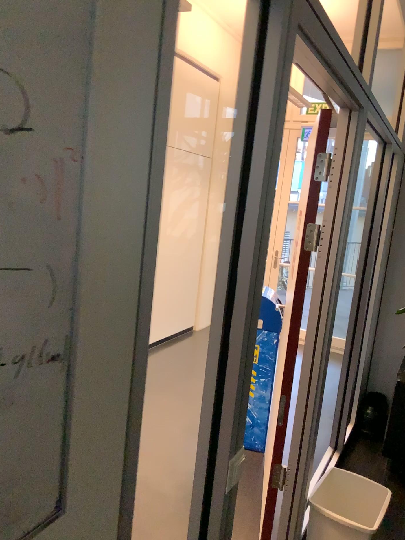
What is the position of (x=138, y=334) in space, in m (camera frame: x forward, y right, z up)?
(0.68, -0.09, -0.09)

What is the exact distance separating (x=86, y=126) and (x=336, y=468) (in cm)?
265

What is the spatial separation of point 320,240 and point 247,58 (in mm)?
1087

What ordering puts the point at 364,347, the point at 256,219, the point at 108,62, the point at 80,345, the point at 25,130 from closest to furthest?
the point at 25,130
the point at 108,62
the point at 80,345
the point at 256,219
the point at 364,347

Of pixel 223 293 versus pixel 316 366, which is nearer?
pixel 223 293

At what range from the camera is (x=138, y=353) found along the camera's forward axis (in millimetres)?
678

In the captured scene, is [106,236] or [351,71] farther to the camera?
[351,71]

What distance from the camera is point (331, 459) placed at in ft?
9.07

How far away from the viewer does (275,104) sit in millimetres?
999

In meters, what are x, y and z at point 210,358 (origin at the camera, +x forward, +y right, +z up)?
(1.14, 0.02, -0.22)

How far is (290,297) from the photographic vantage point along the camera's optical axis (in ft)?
6.83

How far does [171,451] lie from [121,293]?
285cm

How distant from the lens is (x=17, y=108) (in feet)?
1.32

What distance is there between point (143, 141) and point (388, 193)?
2652 millimetres

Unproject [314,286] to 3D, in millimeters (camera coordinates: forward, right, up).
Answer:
(2006, 486, -71)

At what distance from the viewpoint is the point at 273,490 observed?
2184 millimetres

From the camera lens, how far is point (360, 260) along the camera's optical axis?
297 cm

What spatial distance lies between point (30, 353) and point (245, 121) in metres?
0.76

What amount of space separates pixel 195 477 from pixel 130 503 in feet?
1.49

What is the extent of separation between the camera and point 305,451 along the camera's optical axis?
2.10 m

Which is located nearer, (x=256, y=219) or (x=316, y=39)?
(x=256, y=219)

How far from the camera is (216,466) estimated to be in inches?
45.2

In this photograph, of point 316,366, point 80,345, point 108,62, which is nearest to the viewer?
point 108,62
